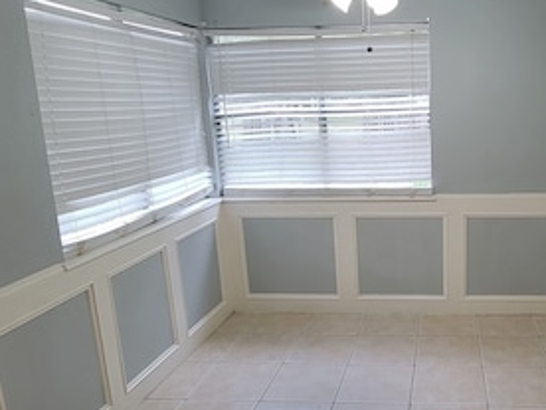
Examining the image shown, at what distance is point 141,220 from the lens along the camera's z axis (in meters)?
2.83

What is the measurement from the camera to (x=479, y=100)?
9.60ft

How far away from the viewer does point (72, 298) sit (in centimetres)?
236

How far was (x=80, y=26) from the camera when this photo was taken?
243 cm

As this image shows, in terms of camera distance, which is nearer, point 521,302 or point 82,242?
point 82,242

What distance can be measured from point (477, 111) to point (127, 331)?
2340 mm

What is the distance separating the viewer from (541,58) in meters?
2.73

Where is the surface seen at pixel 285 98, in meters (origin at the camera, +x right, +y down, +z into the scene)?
(0.12, -0.71, 3.38)

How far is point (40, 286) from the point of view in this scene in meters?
2.19

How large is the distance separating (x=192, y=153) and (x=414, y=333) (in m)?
1.83

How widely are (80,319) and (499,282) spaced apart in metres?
2.45

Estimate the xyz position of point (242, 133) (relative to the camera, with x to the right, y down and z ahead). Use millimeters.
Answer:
(-162, -483, 3529)

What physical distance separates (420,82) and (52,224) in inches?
84.0

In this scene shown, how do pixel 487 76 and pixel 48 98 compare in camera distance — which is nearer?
pixel 48 98

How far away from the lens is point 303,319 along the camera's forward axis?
354 centimetres

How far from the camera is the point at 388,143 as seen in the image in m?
3.22

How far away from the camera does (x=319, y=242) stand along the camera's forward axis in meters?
3.50

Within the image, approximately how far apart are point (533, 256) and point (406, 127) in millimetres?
1239

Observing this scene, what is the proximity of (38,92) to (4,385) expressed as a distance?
1.08 meters

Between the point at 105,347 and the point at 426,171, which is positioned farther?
the point at 426,171

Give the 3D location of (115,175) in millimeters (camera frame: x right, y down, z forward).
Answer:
(-694, -140, 2644)
